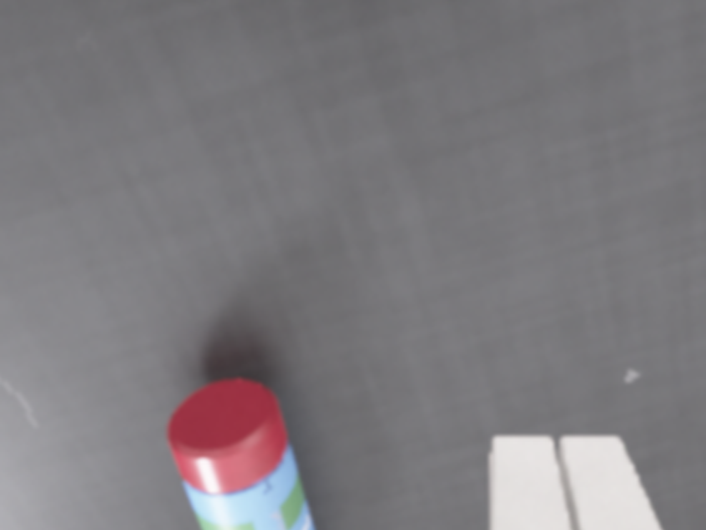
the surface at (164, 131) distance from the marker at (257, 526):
6.7 centimeters.
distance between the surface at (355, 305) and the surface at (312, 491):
4.5 centimeters.
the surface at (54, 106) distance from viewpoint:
12.6 centimeters.
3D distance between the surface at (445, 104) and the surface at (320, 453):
7.3 centimeters.
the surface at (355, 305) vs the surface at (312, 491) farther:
The surface at (312, 491).
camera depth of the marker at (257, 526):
15.0 centimeters.
